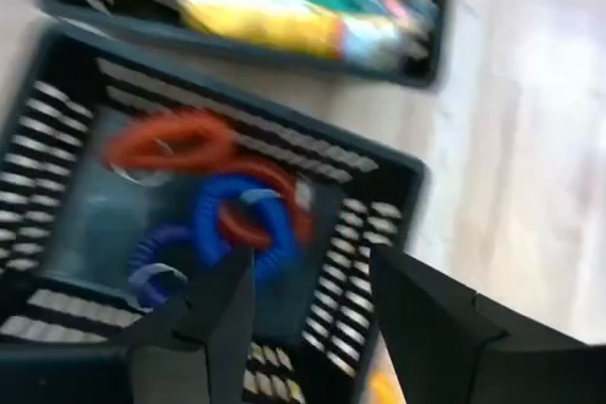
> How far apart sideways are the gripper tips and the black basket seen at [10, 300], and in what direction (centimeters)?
11.2 centimetres to the left.
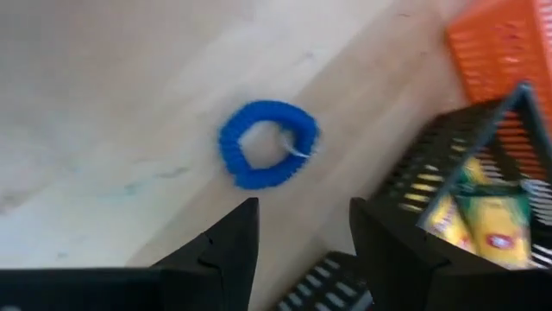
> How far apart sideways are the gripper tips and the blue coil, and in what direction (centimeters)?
1.2 centimetres to the left.
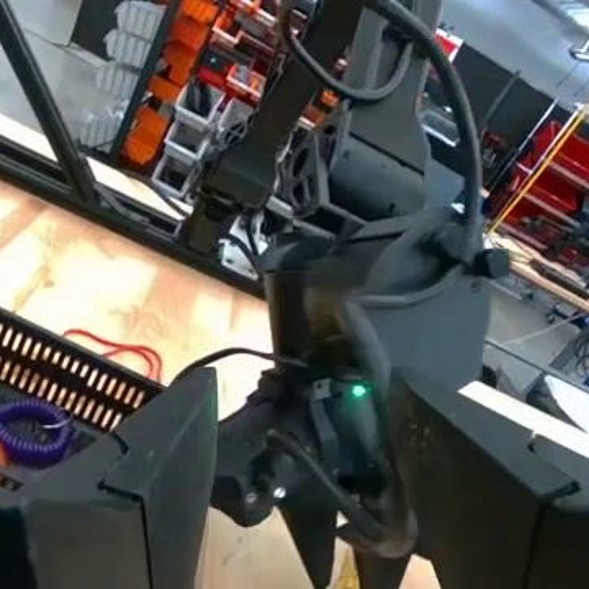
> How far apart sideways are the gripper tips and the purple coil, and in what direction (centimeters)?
14.8 centimetres to the left.
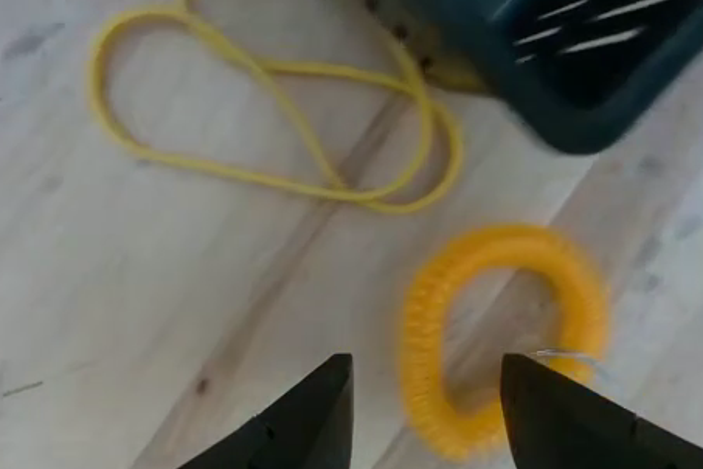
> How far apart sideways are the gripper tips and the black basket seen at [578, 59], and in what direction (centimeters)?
1.4 centimetres to the right.
